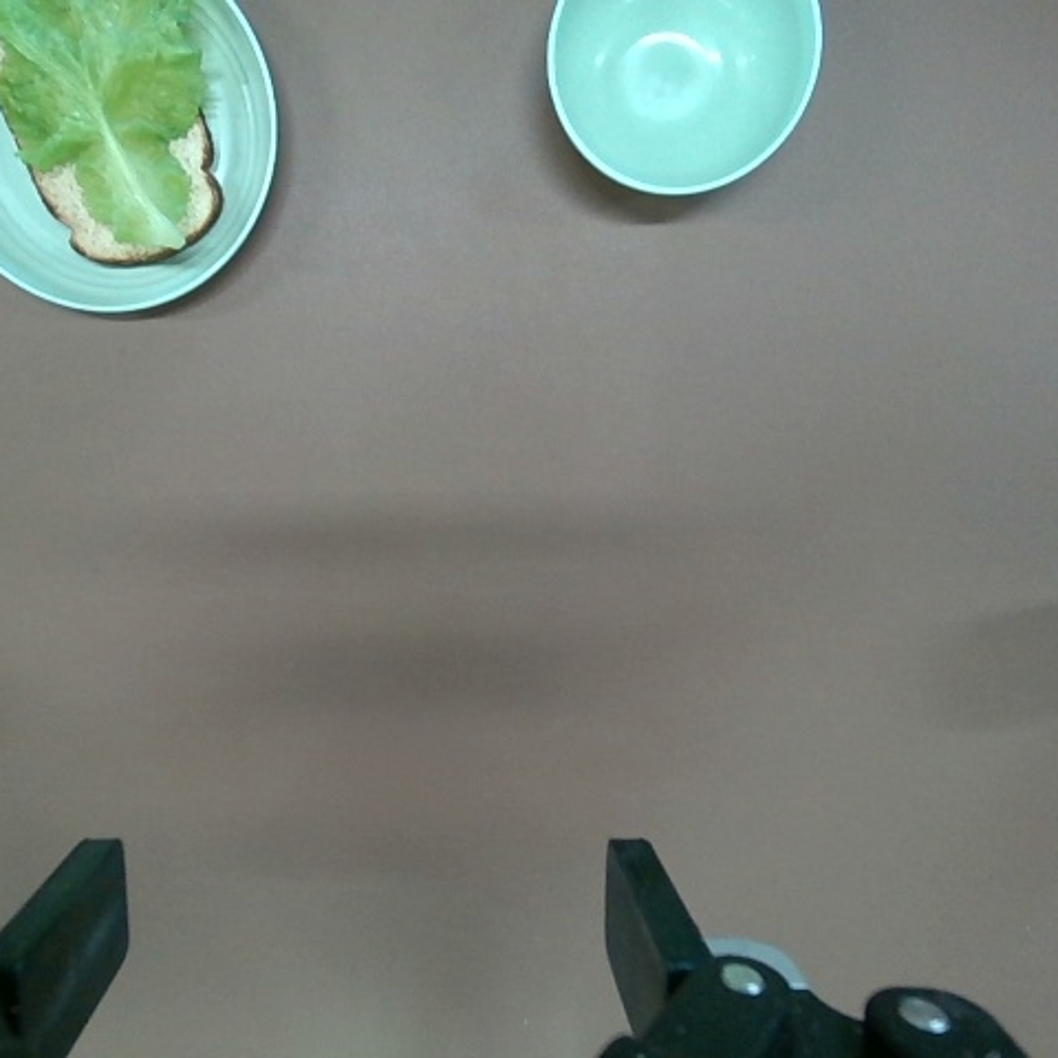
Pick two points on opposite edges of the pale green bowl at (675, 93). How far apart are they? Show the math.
Actual size ~ 12.8 cm
Edge pixels: (552, 96), (807, 96)
Size in the image = 807 - 552 = 255 px
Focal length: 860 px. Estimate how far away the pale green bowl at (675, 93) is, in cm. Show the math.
Depth = focal length * actual size / size in the image = 860 * 12.8 / 255 = 43.2 cm
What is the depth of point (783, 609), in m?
0.537
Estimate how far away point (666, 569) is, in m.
0.534
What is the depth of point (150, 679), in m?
0.562
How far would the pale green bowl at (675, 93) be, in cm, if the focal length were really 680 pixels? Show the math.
Depth = focal length * actual size / size in the image = 680 * 12.8 / 255 = 34.1 cm
